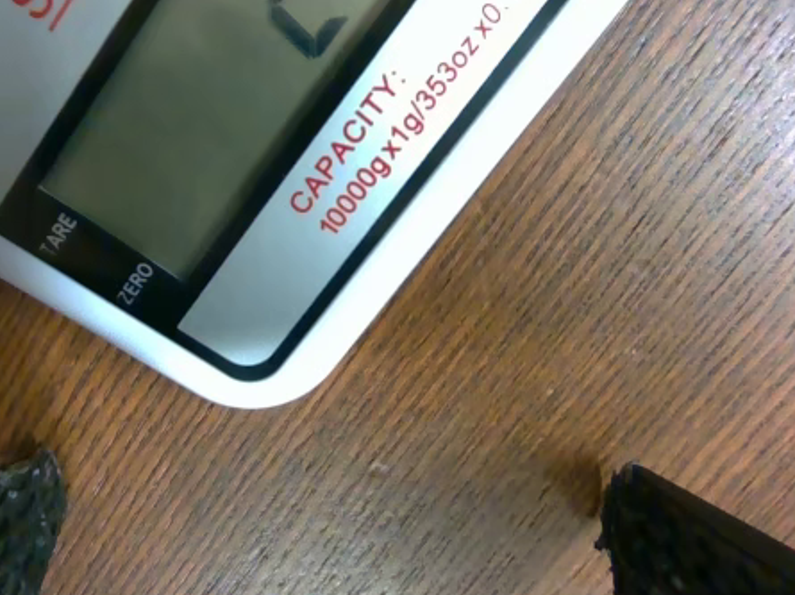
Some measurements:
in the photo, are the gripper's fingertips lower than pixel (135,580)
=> no
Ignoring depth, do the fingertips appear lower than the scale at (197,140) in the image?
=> yes
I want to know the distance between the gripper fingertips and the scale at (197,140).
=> 6.0 centimetres
